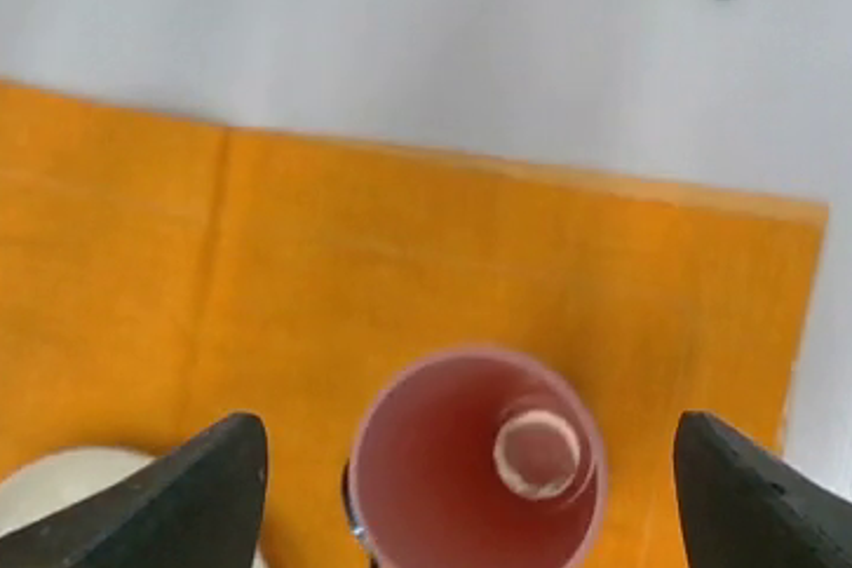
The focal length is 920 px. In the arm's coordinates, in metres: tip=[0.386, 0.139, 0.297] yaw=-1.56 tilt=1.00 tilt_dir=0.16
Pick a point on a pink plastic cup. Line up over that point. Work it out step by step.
Pink plastic cup: at (477, 465)
Going straight down, the gripper lands at: (582, 416)
Gap right in the image ≈ -0.058 m
Gap up in the image ≈ -0.023 m
Image right, in the arm's axes = (cos(yaw), sin(yaw)) = (cos(-1.56), sin(-1.56)) = (0.011, -1.000)
Image up, in the arm's axes = (-sin(yaw), cos(yaw)) = (1.000, 0.011)
Move = gap right × image right + gap up × image up = -0.058 × (0.011, -1.000) + (-0.023) × (1.000, 0.011) = (-0.024, 0.058) m
New position = tip + move = (0.386, 0.139) + (-0.024, 0.058) = (0.362, 0.197) m
Length of the move = √((-0.024)² + 0.058²) = 0.063 m
Lined up to begin with (within 0.02 m)? 0.063 ≥ 0.02, so no
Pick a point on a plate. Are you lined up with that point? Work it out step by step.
Plate: at (55, 482)
Going straight down, the gripper lands at: (582, 416)
Gap right in the image ≈ -0.277 m
Gap up in the image ≈ -0.036 m
Image right, in the arm's axes = (cos(yaw), sin(yaw)) = (cos(-1.56), sin(-1.56)) = (0.011, -1.000)
Image up, in the arm's axes = (-sin(yaw), cos(yaw)) = (1.000, 0.011)
Move = gap right × image right + gap up × image up = -0.277 × (0.011, -1.000) + (-0.036) × (1.000, 0.011) = (-0.039, 0.277) m
New position = tip + move = (0.386, 0.139) + (-0.039, 0.277) = (0.347, 0.416) m
Length of the move = √((-0.039)² + 0.277²) = 0.280 m
Lined up (within 0.02 m)? 0.280 ≥ 0.02, so no
